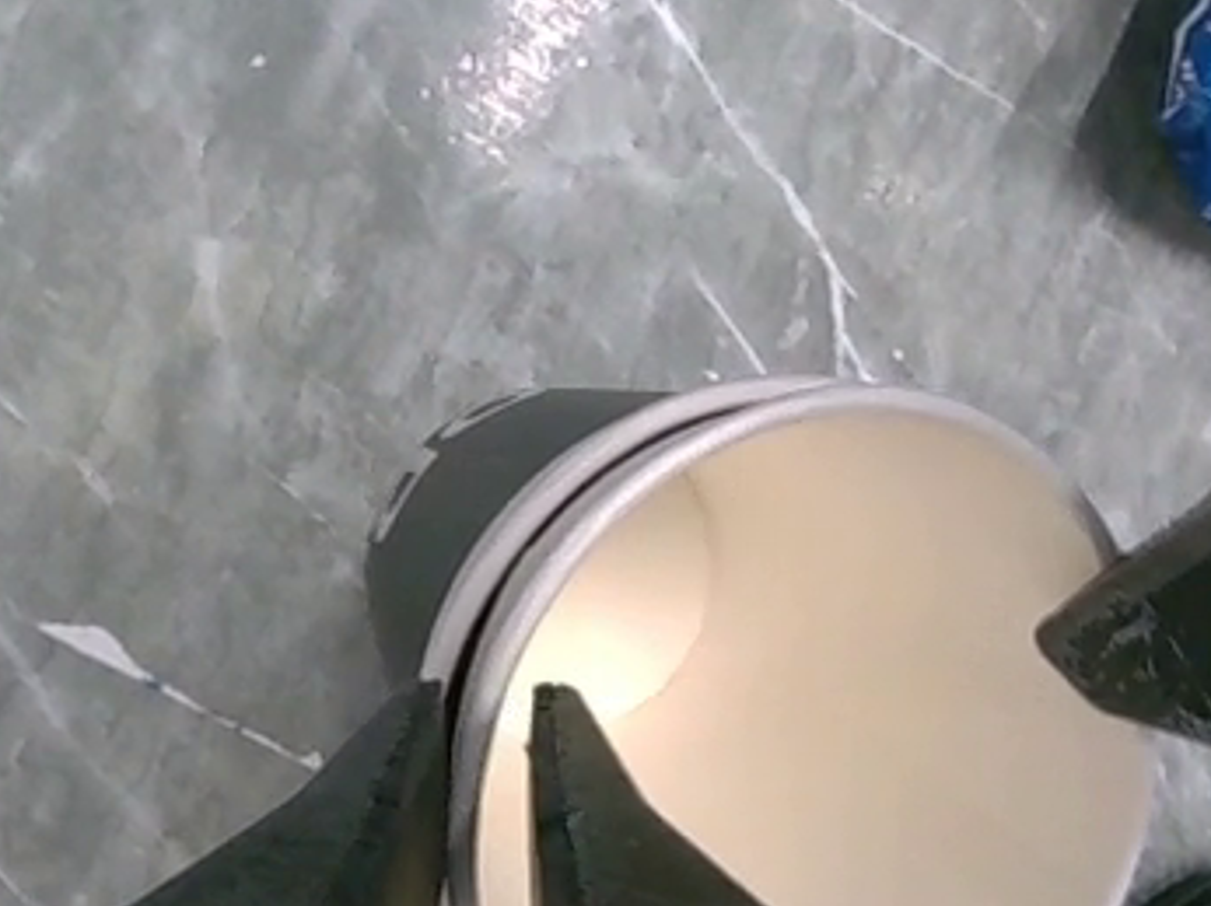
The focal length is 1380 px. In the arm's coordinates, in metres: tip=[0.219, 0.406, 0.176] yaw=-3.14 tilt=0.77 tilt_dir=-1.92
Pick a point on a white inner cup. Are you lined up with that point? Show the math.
White inner cup: at (792, 606)
Where the gripper would land if lowered vertically: (280, 514)
Gap right in the picture ≈ 0.062 m
Gap up in the picture ≈ -0.001 m
Picture right, in the arm's axes = (cos(yaw), sin(yaw)) = (cos(-3.14), sin(-3.14)) = (-1.000, -0.002)
Picture up, in the arm's axes = (-sin(yaw), cos(yaw)) = (0.002, -1.000)
Move = gap right × picture right + gap up × picture up = 0.062 × (-1.000, -0.002) + (-0.001) × (0.002, -1.000) = (-0.062, 0.001) m
Target = tip + move = (0.219, 0.406) + (-0.062, 0.001) = (0.157, 0.407) m
Distance to move = √((-0.062)² + 0.001²) = 0.062 m
Lined up (within 0.02 m)? 0.062 ≥ 0.02, so no
